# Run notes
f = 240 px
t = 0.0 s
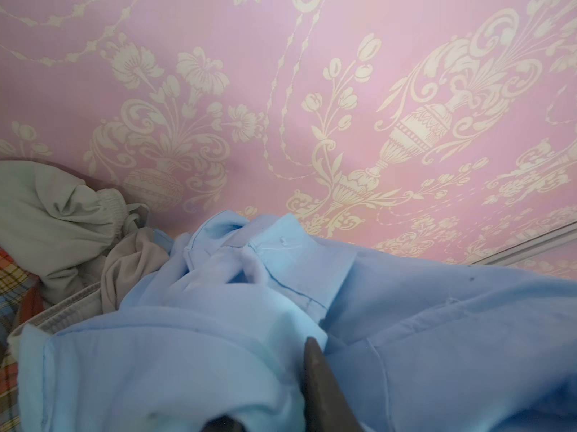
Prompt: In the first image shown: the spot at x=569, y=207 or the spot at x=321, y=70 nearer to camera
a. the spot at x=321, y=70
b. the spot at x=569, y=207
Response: a

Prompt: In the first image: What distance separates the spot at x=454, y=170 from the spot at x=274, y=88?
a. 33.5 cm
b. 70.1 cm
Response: a

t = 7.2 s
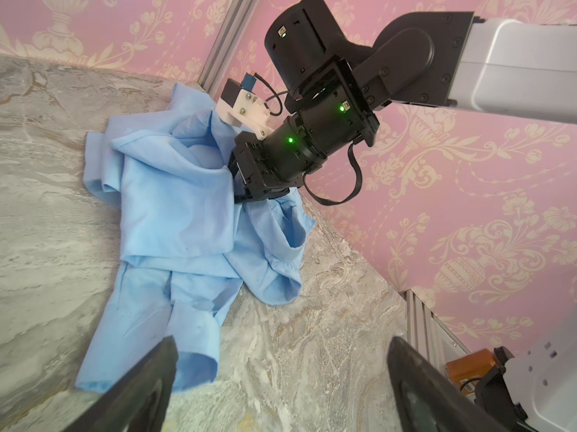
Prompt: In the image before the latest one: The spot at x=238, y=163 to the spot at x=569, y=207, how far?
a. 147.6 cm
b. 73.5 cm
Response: b

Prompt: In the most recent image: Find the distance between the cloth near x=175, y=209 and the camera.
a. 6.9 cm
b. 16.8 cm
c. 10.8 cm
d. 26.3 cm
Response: d

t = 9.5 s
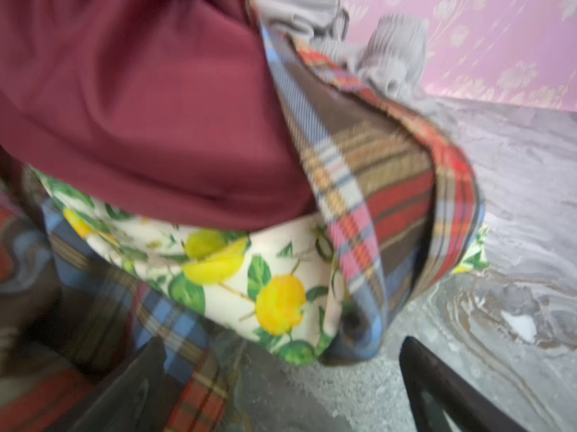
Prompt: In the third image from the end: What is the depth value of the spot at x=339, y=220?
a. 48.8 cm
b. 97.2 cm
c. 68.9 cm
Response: a

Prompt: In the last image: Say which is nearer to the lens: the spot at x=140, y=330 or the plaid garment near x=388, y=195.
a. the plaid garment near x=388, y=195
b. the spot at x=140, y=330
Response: a

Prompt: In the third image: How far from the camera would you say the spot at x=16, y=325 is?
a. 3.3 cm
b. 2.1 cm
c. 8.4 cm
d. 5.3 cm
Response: c

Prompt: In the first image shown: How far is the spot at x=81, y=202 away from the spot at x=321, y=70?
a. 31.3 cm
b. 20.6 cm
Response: a

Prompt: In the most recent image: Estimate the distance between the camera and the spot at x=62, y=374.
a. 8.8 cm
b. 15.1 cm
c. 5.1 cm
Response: a

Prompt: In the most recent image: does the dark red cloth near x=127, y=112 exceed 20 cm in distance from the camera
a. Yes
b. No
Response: b

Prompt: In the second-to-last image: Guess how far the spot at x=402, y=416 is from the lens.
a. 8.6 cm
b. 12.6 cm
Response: a

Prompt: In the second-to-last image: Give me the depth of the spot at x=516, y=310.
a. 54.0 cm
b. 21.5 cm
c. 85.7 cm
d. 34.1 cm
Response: a

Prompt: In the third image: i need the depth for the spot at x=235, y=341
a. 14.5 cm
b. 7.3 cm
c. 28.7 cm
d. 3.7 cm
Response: a

